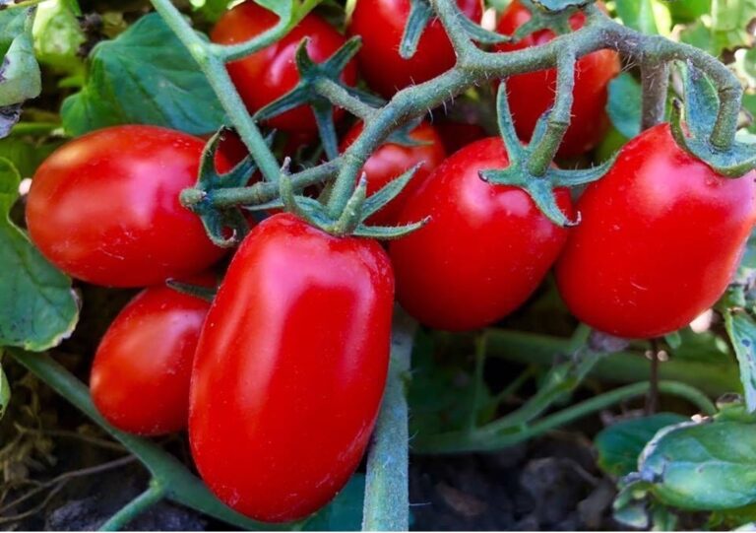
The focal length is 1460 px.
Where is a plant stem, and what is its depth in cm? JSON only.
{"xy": [549, 423], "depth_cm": 43.8}
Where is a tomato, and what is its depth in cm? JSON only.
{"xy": [289, 367], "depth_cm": 33.5}
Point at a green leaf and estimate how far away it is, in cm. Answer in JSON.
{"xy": [144, 85], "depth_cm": 40.6}
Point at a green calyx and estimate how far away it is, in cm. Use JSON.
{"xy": [537, 163], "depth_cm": 35.3}
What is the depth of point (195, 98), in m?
0.406
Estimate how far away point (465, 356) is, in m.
0.484
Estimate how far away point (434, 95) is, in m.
0.356
